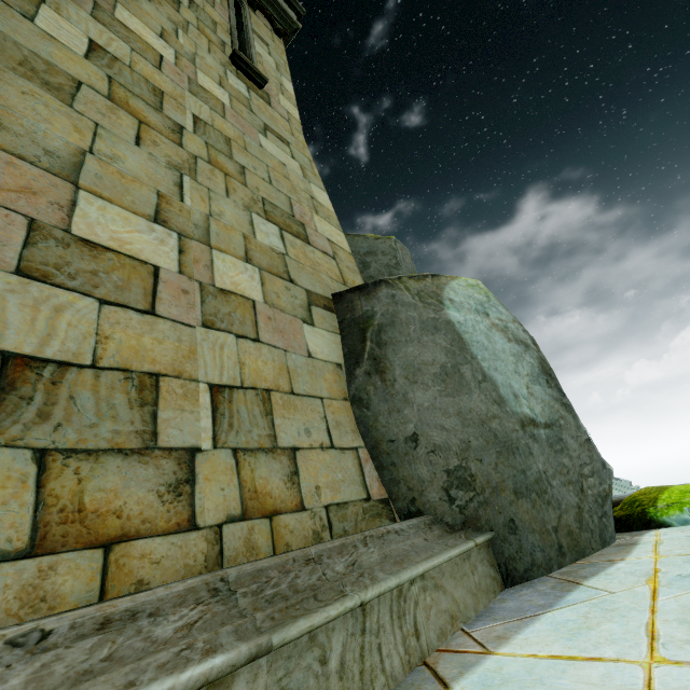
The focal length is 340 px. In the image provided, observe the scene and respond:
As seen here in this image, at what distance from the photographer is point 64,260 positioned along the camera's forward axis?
4.81ft

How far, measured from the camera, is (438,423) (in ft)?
8.32

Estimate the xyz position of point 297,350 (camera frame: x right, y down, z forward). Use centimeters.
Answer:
(-32, 4, 231)

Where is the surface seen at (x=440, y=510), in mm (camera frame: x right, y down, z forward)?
(631, 1094, 2281)

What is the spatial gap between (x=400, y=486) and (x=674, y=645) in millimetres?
1342

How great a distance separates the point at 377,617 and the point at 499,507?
1412 mm

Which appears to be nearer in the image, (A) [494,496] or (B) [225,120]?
(A) [494,496]

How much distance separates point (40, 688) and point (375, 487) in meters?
1.69

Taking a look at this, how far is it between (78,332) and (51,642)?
0.99 metres

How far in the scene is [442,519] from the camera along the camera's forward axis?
2.26 m

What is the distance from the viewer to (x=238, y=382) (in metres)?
1.82

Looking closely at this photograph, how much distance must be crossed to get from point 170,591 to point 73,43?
321 cm

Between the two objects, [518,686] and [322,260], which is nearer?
[518,686]

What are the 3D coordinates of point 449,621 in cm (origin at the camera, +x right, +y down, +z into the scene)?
(50, 133, 165)

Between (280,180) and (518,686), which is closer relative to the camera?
(518,686)

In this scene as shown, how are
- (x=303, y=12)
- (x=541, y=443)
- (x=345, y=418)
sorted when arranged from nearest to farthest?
(x=345, y=418)
(x=541, y=443)
(x=303, y=12)

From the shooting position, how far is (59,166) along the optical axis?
1.69m

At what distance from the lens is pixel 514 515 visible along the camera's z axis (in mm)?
2400

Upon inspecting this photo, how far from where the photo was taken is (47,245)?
1.45m

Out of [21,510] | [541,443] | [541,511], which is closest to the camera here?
[21,510]

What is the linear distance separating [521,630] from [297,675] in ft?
3.57

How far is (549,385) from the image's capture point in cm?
303

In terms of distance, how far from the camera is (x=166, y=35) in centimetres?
334
